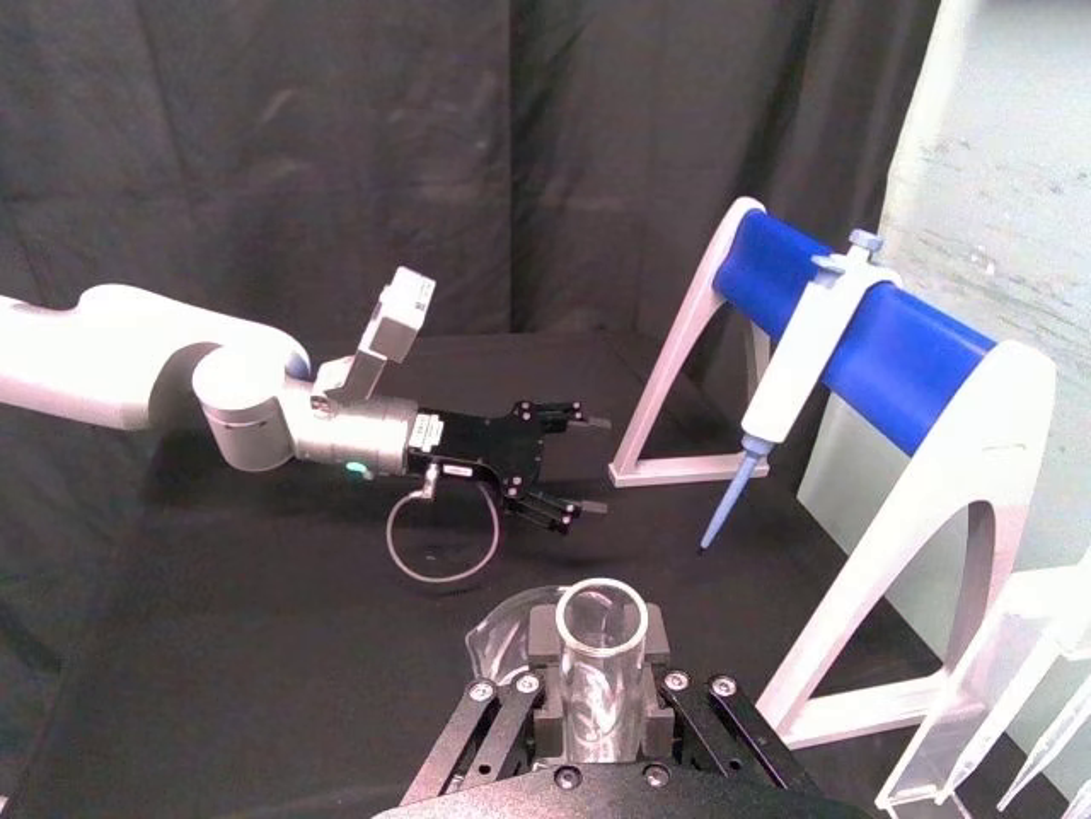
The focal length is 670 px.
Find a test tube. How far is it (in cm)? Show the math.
Location: (616, 729)
Edge pixels: (561, 670), (641, 670)
Size in the image = 641 - 561 = 80 px
Actual size ≈ 1.9 cm
Depth = focal length * actual size / size in the image = 670 * 1.9 / 80 = 15.9 cm
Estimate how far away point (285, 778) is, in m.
0.39
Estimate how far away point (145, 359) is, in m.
0.47
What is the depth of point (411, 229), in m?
0.83
